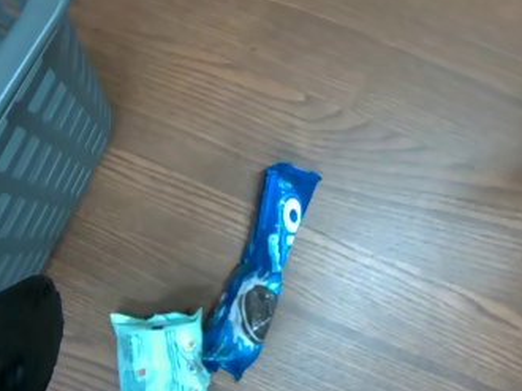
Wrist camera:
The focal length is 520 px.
To set a cup at the far right of the pair in the image, next to which object should it go, the teal packet at pixel [158, 342] or the blue packet at pixel [244, 314]? Return JSON. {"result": "the blue packet"}
Should the gripper head right in the camera's view if it wants to get sideways closer to the blue packet at pixel [244, 314]? Return JSON. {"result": "no"}
